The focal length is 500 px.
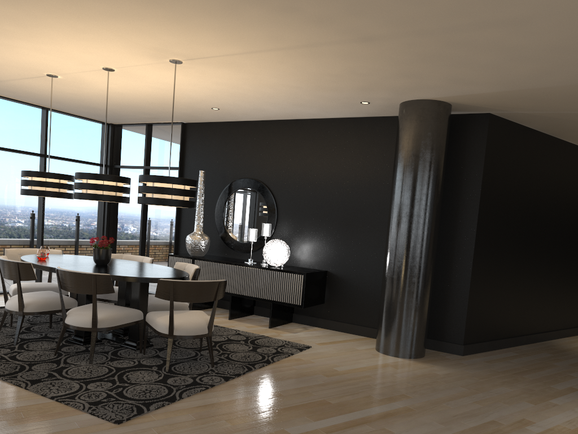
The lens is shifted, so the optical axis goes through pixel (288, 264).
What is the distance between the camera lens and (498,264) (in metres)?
5.97

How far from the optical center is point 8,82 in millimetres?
5926

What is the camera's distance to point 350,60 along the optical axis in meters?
4.13

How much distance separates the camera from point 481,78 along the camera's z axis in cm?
433

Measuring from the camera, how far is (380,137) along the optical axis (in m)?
6.11

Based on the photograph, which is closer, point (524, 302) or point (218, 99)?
point (218, 99)

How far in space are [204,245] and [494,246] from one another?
3783 millimetres

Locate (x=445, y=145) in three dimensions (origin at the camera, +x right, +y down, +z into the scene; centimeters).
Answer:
(166, -126, 529)

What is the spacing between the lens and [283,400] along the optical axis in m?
3.84

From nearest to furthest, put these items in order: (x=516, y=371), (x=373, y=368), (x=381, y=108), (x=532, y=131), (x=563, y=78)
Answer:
1. (x=563, y=78)
2. (x=373, y=368)
3. (x=516, y=371)
4. (x=381, y=108)
5. (x=532, y=131)

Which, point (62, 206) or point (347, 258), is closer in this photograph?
point (347, 258)

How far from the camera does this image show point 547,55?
366 cm

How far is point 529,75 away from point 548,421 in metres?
2.80

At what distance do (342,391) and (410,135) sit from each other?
278 centimetres

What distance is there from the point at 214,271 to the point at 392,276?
2494 millimetres

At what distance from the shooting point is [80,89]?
600 cm

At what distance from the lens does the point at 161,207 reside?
7.94 m

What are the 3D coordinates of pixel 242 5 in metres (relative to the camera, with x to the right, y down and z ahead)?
(-0.30, -1.68, 3.24)

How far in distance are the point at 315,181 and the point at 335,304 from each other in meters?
1.63

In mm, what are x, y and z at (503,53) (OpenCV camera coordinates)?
(1593, -1567, 3707)

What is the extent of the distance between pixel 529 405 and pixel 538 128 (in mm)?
3550

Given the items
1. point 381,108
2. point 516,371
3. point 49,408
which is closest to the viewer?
point 49,408

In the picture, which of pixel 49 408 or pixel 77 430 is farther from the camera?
pixel 49 408
